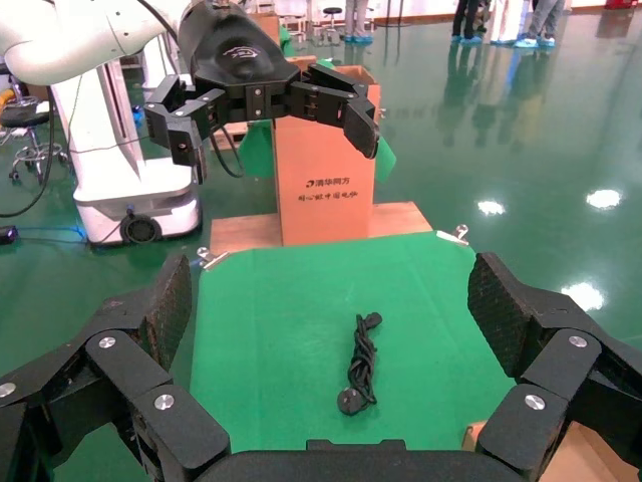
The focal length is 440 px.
the spot at (563, 219) depth from viewpoint = 2.32m
far object the spot at (97, 96) vs the spot at (600, 107) = the spot at (600, 107)
farther one between the spot at (545, 162) and the spot at (211, 248) = the spot at (545, 162)
closer to camera (the spot at (416, 179) vs the spot at (442, 304)) = the spot at (442, 304)
dist the spot at (97, 96) to the spot at (442, 304) = 1.85m
